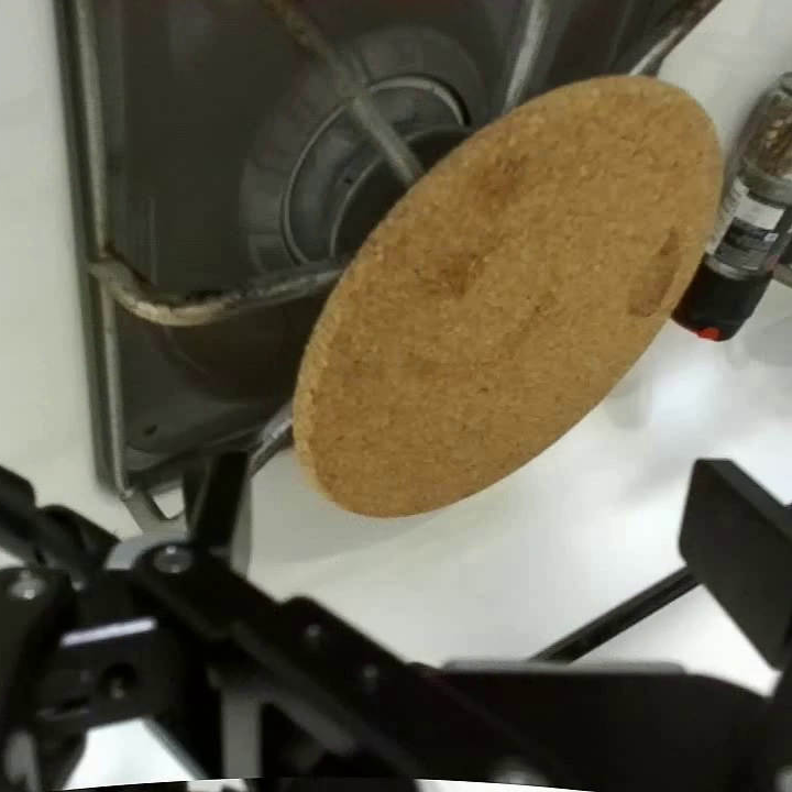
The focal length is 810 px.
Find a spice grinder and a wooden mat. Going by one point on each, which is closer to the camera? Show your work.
Spice grinder: at (777, 193), depth: about 34.9 cm
Wooden mat: at (514, 309), depth: about 26.9 cm
Compare the depths: 26.9 < 34.9
Closer to the camera: wooden mat
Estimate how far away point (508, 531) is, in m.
0.41
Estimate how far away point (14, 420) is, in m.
0.24
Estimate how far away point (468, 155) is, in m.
0.21
